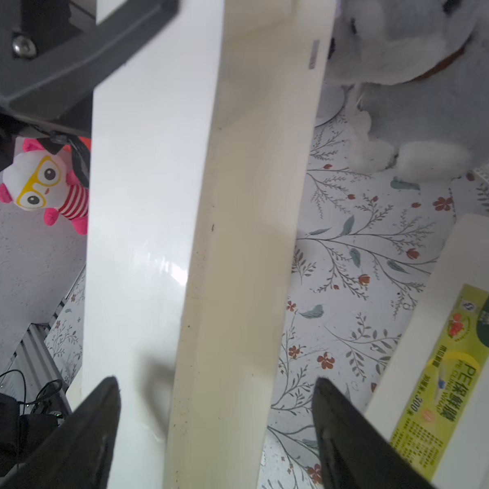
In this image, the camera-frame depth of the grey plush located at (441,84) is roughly 23.2 cm.
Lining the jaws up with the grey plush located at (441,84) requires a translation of 19.0 cm right and 9.4 cm up.
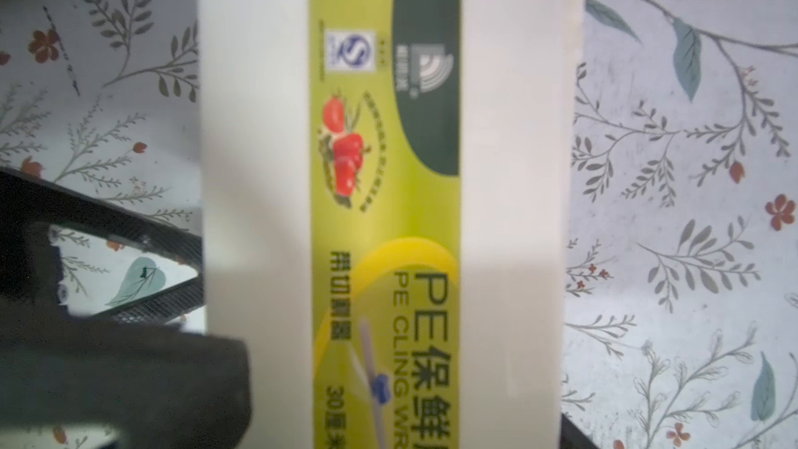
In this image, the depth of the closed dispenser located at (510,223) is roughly 6.5 cm.
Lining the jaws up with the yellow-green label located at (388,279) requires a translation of 0.4 cm left and 5.4 cm up.
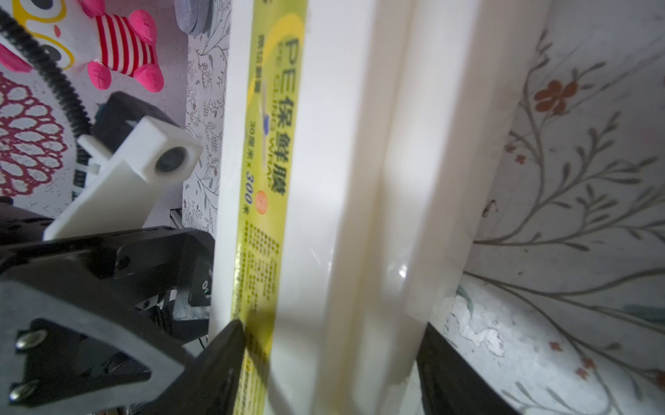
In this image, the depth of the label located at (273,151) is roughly 7.4 cm.
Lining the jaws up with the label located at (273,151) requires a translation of 1.9 cm left and 6.9 cm up.
